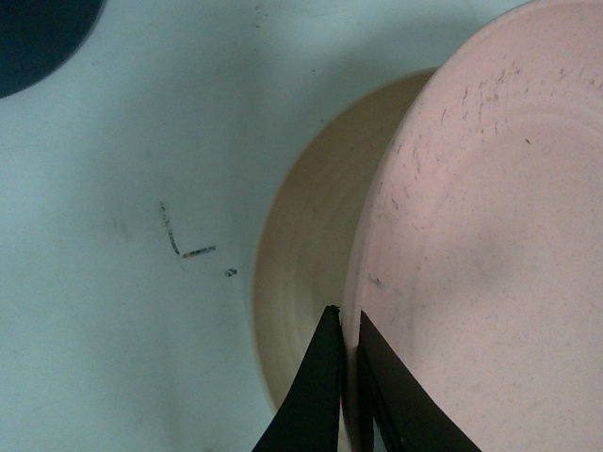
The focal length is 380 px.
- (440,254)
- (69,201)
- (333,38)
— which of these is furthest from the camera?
(333,38)

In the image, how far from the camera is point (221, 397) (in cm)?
17.2

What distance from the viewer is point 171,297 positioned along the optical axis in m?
0.17

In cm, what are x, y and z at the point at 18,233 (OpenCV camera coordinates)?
(-12.9, 0.1, 17.0)

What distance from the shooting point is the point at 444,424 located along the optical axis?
63 mm

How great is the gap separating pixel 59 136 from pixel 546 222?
0.22 metres

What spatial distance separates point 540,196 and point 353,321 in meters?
0.11

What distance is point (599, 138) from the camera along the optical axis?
16.2cm

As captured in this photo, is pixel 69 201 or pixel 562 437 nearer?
pixel 562 437

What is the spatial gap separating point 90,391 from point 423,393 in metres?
0.16

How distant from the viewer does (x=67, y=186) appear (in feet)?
0.57

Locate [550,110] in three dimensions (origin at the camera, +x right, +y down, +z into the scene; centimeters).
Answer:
(10.1, -4.9, 15.1)

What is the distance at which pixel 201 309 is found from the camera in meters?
0.17

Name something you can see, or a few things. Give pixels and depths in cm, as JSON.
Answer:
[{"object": "beige plate", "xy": [311, 273], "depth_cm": 17.3}]

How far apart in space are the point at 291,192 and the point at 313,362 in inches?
4.37

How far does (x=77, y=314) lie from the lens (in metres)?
0.17

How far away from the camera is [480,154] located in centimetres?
13.8

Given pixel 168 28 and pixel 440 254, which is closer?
pixel 440 254
